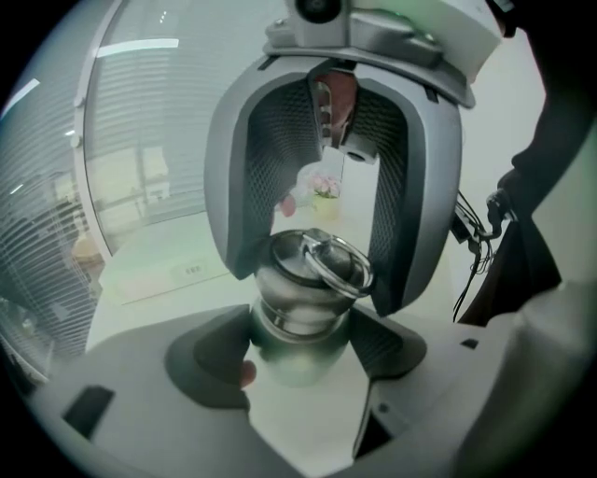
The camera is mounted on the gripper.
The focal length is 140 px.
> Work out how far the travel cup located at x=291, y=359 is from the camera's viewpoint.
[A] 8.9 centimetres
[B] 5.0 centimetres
B
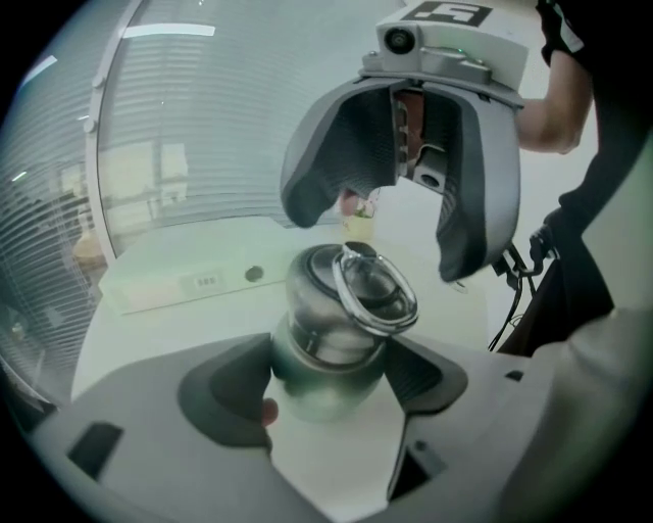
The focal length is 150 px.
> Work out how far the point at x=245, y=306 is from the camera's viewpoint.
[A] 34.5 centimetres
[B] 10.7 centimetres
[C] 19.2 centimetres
C
